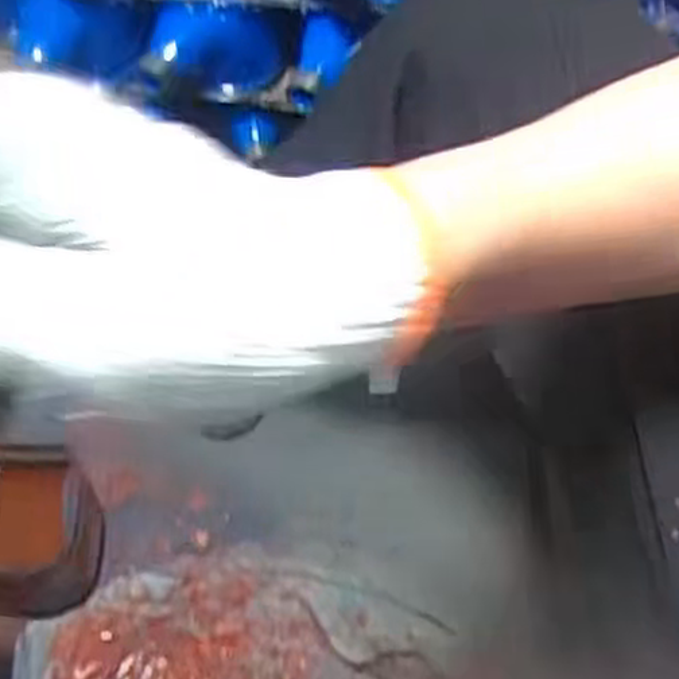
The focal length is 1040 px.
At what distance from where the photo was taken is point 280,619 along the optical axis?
0.702 m

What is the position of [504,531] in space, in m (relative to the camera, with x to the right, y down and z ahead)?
(0.114, 0.132, 0.725)

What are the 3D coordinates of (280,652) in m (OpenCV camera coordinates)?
(-0.039, 0.205, 0.691)

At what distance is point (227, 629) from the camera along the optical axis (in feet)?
2.293

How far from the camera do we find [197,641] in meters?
0.695

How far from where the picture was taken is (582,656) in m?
0.693

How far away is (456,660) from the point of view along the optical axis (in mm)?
685

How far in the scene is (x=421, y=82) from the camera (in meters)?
0.464

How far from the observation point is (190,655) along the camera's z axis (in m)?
0.691

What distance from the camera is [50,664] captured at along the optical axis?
0.677 m

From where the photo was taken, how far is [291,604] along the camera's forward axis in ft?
2.318
